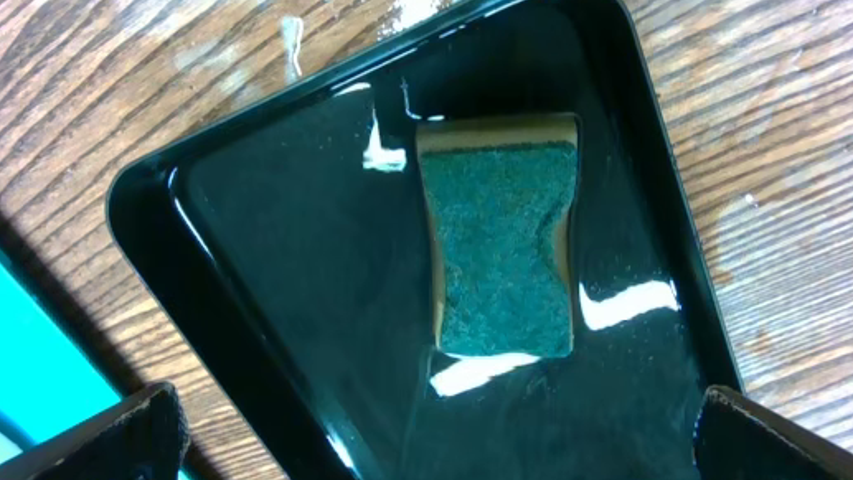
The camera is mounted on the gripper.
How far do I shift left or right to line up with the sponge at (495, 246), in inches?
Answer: 0.8in to the right.
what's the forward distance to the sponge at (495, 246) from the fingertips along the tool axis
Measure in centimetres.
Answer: 10.0cm.
